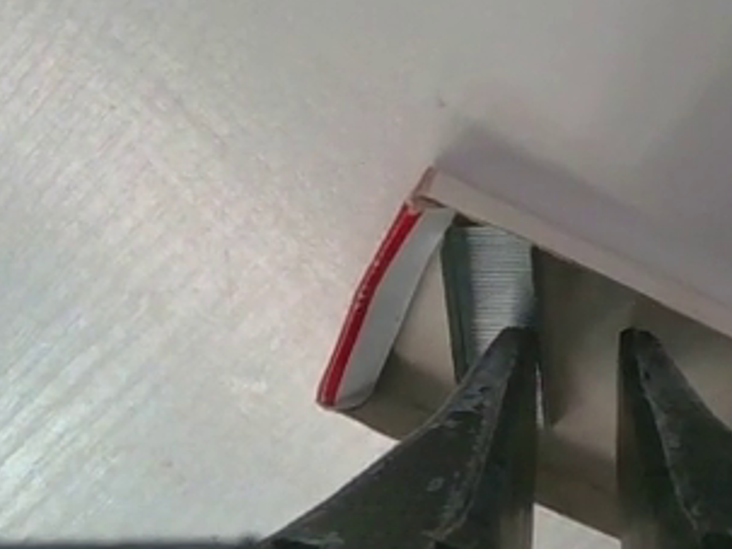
What's the distance to pixel (687, 424) from the camera position, in inches? A rough figure will do.

about 4 inches

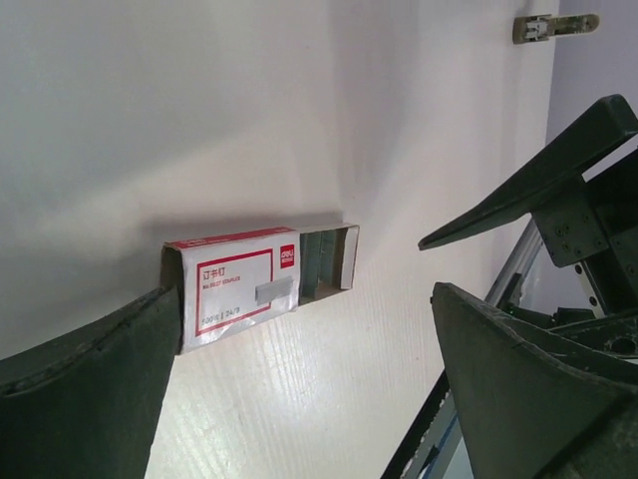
What's the distance to pixel (133, 325) from the camera position, in inches? A rough figure will do.

about 4 inches

